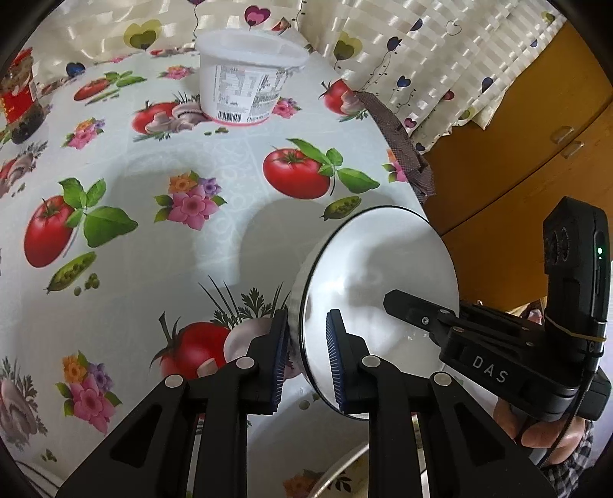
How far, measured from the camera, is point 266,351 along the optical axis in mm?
87

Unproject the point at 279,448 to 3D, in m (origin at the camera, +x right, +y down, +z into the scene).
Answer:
(-0.018, 0.132, 0.122)

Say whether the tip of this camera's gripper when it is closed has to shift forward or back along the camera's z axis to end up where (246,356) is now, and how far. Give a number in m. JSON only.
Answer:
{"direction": "back", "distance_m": 0.046}

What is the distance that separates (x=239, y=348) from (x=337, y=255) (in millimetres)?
87

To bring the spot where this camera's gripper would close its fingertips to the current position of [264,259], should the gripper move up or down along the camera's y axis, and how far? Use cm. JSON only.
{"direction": "up", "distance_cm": 3.3}

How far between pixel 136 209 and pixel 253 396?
16.3 cm

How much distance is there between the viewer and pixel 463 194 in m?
0.713

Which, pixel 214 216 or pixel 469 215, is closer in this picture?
pixel 214 216

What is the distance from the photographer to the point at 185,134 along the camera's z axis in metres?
0.190

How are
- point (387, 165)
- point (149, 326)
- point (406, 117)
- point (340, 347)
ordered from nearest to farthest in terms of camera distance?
point (340, 347)
point (149, 326)
point (387, 165)
point (406, 117)

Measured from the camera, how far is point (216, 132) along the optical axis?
0.671ft

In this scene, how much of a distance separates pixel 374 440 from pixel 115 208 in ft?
0.696

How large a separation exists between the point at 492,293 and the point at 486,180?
0.431 metres

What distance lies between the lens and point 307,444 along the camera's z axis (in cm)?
12.9

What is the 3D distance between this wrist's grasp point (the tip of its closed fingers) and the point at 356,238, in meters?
0.058

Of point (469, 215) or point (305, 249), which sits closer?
point (305, 249)

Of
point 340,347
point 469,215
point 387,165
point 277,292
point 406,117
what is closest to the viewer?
point 340,347

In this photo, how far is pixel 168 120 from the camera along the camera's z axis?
189mm

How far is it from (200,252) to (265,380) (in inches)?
4.43

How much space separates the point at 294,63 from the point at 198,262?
19.1cm

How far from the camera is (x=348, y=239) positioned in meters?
0.143

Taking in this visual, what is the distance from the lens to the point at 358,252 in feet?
0.495

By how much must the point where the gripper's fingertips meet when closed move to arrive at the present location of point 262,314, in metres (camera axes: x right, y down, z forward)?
(-0.029, 0.005, 0.026)

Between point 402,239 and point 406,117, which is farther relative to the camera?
point 406,117

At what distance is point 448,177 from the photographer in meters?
0.747

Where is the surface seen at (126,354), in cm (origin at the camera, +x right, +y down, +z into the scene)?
(-11.5, 6.3, 11.0)

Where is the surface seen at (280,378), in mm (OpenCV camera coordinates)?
(-9, 45, 79)
